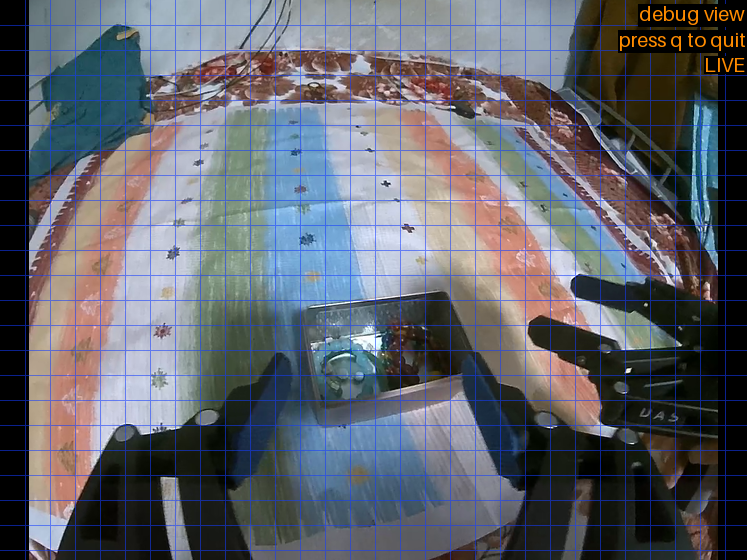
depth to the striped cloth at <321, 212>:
43.1 cm
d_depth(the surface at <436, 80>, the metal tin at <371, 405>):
60.6 cm
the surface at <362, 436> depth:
25.5 cm
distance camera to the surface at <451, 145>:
63.7 cm
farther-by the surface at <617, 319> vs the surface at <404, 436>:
13.1 cm
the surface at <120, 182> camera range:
42.0 cm
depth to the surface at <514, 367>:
32.0 cm
